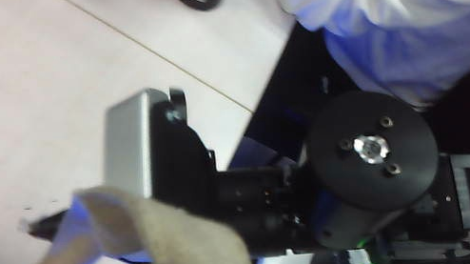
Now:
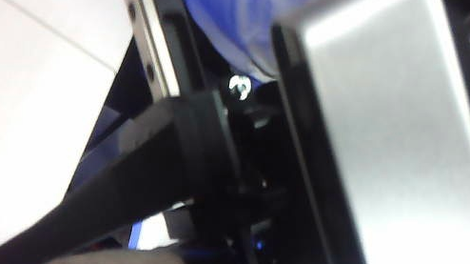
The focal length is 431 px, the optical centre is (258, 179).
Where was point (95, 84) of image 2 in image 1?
[235, 123]
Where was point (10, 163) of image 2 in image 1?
hidden
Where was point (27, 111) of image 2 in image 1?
hidden
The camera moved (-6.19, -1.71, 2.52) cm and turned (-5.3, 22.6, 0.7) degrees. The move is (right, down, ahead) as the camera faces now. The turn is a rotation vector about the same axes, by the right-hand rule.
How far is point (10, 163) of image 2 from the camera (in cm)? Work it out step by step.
Match in image 1: hidden, so can't triangulate
Depth by eye ≈ 36.5 cm
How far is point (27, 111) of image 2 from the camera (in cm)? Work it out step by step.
Match in image 1: hidden, so can't triangulate
Depth by eye ≈ 38.7 cm
